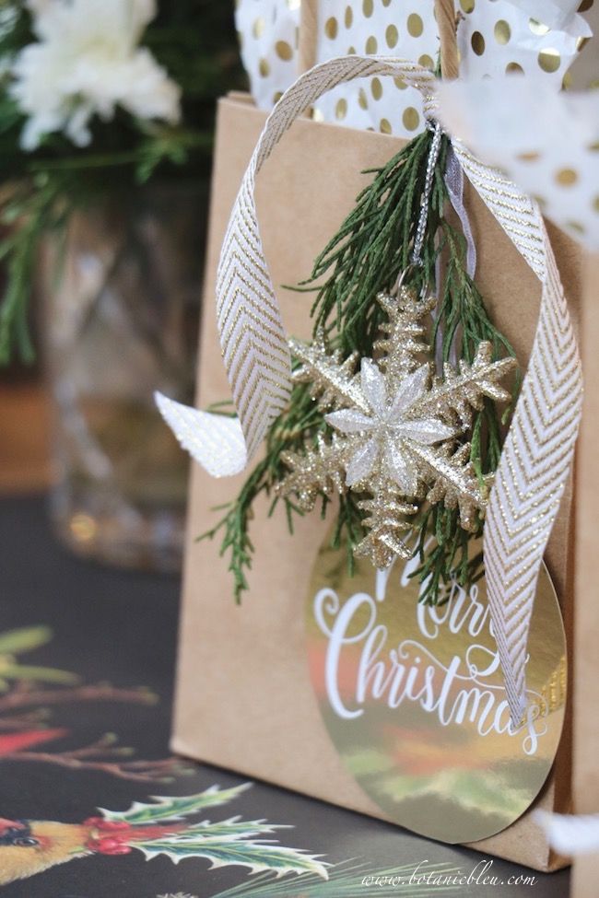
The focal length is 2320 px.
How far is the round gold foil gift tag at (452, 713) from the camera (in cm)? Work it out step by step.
Opposite edges: (406, 570), (406, 829)
True size ≈ 6.9 cm
Size in pixels = 829 − 570 = 259 px
Depth = focal length × true size ÷ size in pixels = 2320 × 6.9 ÷ 259 = 61.8 cm
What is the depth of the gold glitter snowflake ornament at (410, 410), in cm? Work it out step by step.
Opposite edges: (401, 285), (403, 560)
True size ≈ 7.1 cm
Size in pixels = √((403 − 401)² + (560 − 285)²) = 275 px
Depth = focal length × true size ÷ size in pixels = 2320 × 7.1 ÷ 275 = 59.9 cm
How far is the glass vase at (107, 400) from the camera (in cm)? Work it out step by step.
Opposite edges: (136, 187), (107, 563)
True size ≈ 14.1 cm
Size in pixels = √((136 − 107)² + (563 − 187)²) = 377 px
Depth = focal length × true size ÷ size in pixels = 2320 × 14.1 ÷ 377 = 86.8 cm
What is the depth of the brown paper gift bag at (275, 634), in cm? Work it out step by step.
Opposite edges: (396, 137), (353, 811)
True size ≈ 19.2 cm
Size in pixels = √((396 − 353)² + (811 − 137)²) = 675 px
Depth = focal length × true size ÷ size in pixels = 2320 × 19.2 ÷ 675 = 66.0 cm
